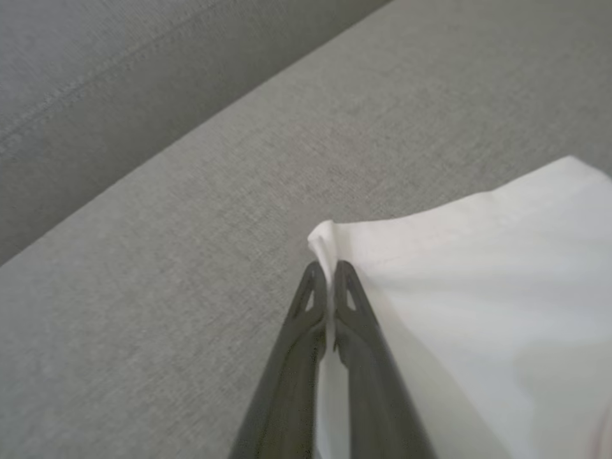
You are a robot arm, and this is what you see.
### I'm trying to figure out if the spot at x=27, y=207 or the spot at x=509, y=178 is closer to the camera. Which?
the spot at x=509, y=178

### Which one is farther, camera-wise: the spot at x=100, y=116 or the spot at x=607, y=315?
the spot at x=100, y=116

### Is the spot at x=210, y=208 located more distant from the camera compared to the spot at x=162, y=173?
no

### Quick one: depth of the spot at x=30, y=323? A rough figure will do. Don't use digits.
thirteen centimetres

